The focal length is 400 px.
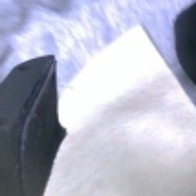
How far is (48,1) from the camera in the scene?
0.200m

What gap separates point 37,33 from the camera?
204 mm

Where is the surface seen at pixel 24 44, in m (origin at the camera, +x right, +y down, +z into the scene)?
(-0.038, -0.028, 0.207)

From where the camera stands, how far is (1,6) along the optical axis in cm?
20.0

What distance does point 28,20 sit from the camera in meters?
0.205

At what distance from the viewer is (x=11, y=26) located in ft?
0.674

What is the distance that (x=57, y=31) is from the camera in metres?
0.199

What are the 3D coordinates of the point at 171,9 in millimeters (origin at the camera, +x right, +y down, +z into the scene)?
(35, -42, 183)

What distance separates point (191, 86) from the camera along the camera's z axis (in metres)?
0.169

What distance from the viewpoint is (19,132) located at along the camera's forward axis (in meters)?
0.073
